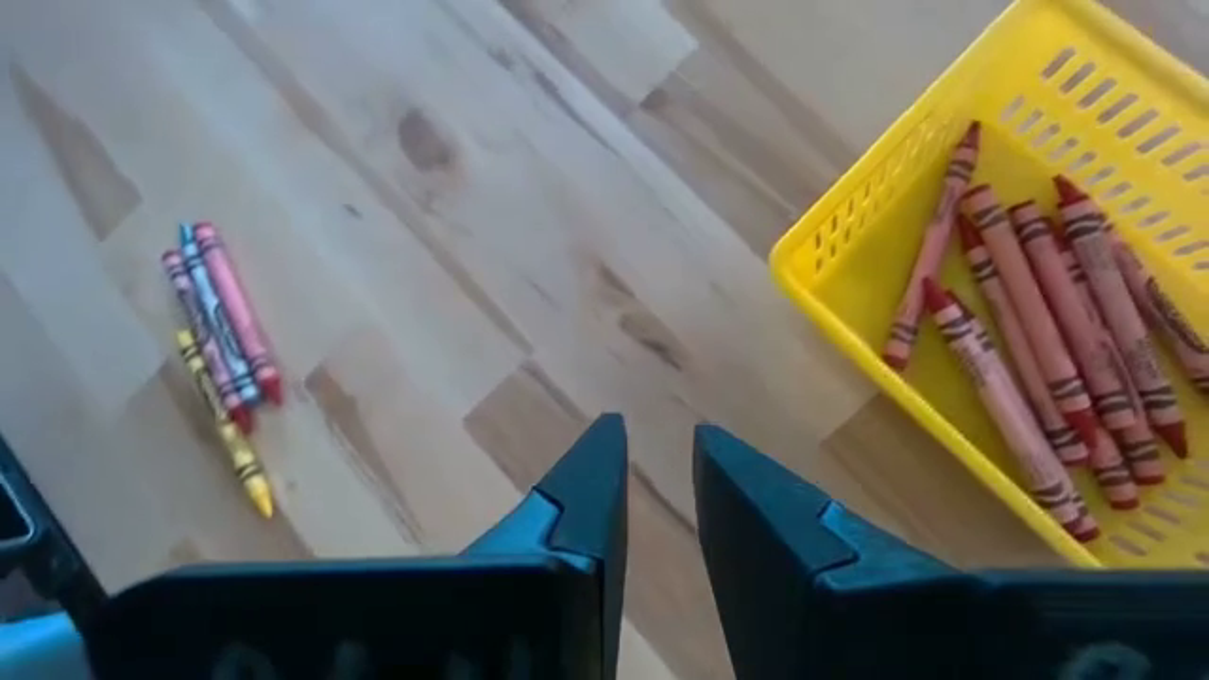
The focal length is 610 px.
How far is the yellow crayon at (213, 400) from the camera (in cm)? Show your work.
Actual size ≈ 9.4 cm
Endpoints: (179, 331), (271, 515)
Apparent size = √((271 - 179)² + (515 - 331)²) = 206 px
Distance from the camera = focal length · actual size / apparent size = 610 · 9.4 / 206 = 27.8 cm
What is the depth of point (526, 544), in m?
0.06
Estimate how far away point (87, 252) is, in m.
0.29
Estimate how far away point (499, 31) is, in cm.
26.1
